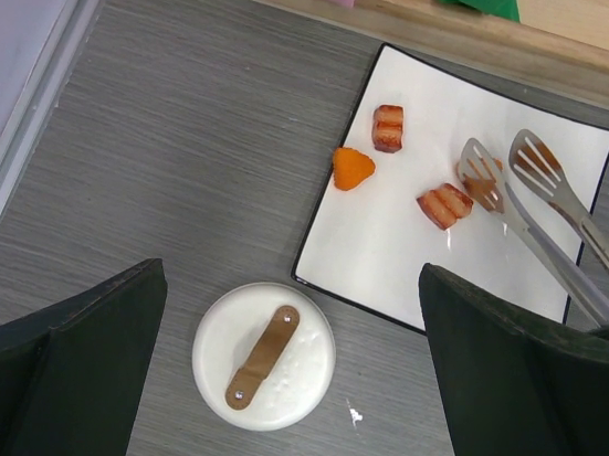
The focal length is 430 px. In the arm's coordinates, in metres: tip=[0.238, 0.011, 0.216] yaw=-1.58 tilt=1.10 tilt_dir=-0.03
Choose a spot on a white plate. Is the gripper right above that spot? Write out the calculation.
White plate: at (369, 241)
Where the gripper would land: (279, 294)
Offset right in the picture ~ 0.071 m
Offset up in the picture ~ 0.043 m
Picture right, in the arm's axes = (cos(yaw), sin(yaw)) = (cos(-1.58), sin(-1.58)) = (-0.009, -1.000)
Picture up, in the arm's axes = (-sin(yaw), cos(yaw)) = (1.000, -0.009)
Move = offset right * picture right + offset up * picture up = 0.071 * (-0.009, -1.000) + 0.043 * (1.000, -0.009) = (0.042, -0.071) m
Target = tip + move = (0.238, 0.011) + (0.042, -0.071) = (0.280, -0.060) m
Distance to move = sqrt(0.042**2 + (-0.071)**2) = 0.082 m
Lined up (within 0.02 m)? 0.082 >= 0.02, so no
